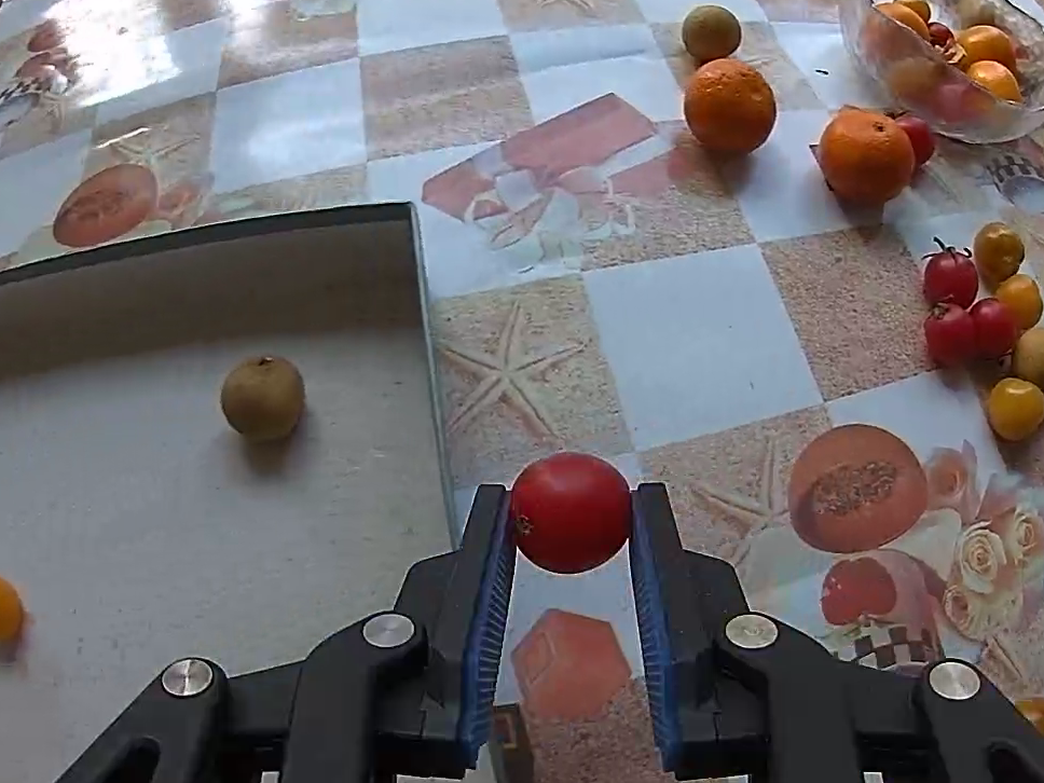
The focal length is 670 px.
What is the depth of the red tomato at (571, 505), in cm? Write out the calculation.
Actual size ≈ 2.2 cm
Opposite edges: (571, 452), (571, 574)
Size in pixels = 574 - 452 = 122 px
Distance from the camera = focal length * actual size / size in pixels = 670 * 2.2 / 122 = 12.1 cm
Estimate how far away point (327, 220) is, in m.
0.186
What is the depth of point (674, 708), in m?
0.070
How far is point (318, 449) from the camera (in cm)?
18.4
